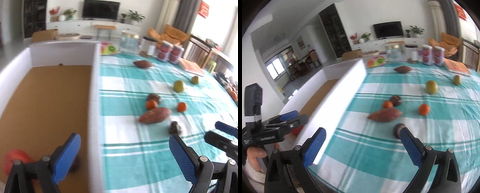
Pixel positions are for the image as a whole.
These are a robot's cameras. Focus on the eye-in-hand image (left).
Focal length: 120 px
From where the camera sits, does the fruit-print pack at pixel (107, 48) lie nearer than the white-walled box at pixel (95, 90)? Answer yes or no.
No

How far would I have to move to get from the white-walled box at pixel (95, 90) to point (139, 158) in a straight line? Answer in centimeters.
Best guess: 16.4 centimeters.

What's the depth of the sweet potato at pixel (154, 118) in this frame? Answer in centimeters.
I'd say 27.1 centimeters.

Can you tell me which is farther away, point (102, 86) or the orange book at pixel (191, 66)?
The orange book at pixel (191, 66) is farther.

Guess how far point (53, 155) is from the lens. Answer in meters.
It's 0.070 meters away.

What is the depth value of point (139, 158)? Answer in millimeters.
Looks like 215 millimeters.

